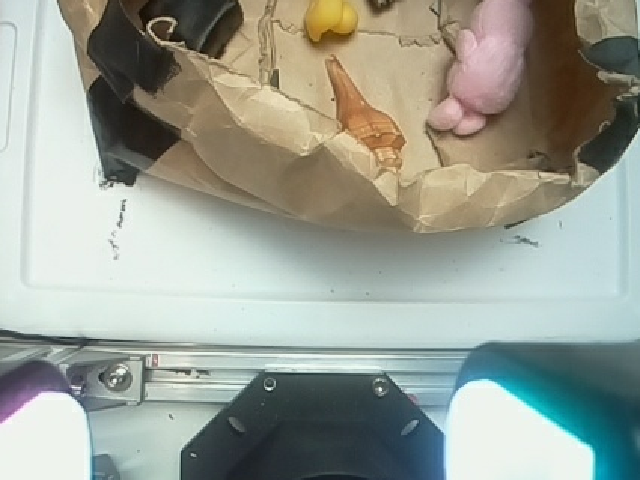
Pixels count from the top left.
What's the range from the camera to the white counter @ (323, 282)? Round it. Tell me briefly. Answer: The z-distance from the camera to the white counter @ (323, 282) is 29cm.
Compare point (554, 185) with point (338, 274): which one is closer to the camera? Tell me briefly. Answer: Of the two, point (554, 185) and point (338, 274), the one nearest the camera is point (554, 185).
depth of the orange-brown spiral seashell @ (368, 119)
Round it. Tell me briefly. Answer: The camera sees the orange-brown spiral seashell @ (368, 119) at a depth of 28cm.
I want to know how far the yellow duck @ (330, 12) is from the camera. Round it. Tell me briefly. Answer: The distance from the camera to the yellow duck @ (330, 12) is 28cm.
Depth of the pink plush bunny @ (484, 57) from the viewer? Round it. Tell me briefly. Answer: The pink plush bunny @ (484, 57) appears at a camera distance of 27cm.
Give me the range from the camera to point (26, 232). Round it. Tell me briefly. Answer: Along the camera's viewing axis, point (26, 232) is 27cm out.
